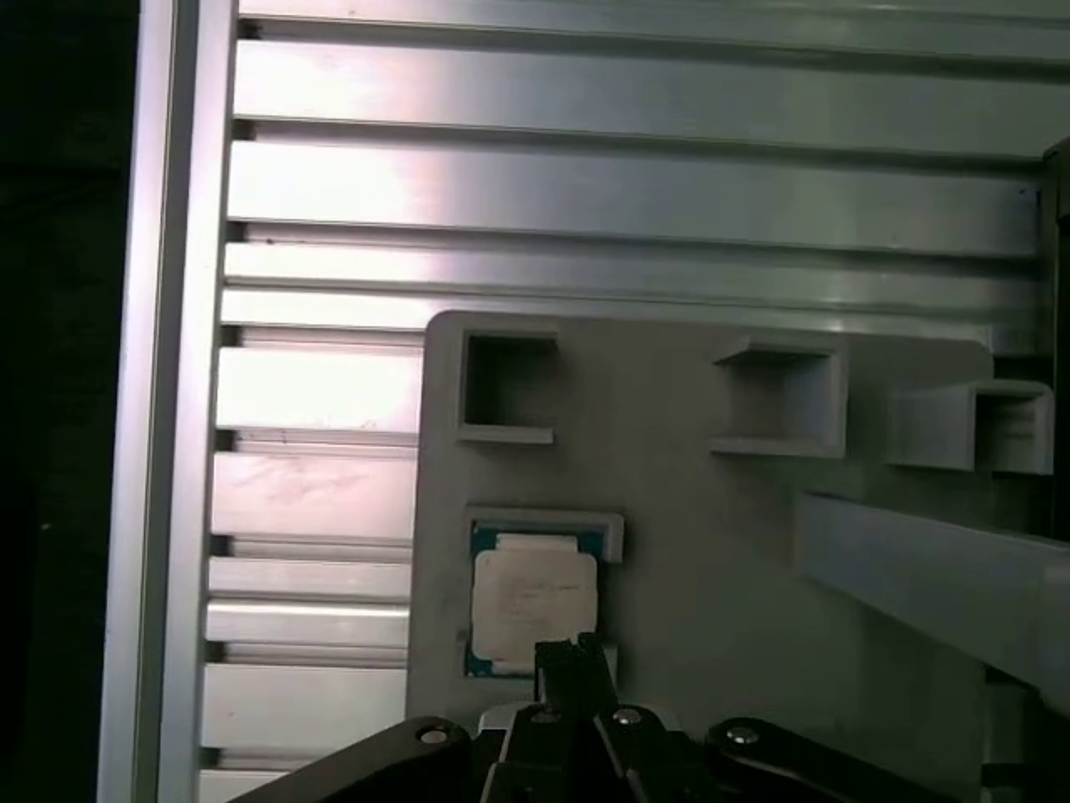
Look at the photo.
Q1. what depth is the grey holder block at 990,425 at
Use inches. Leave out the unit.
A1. 9.0

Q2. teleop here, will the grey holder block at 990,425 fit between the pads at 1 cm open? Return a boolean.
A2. false

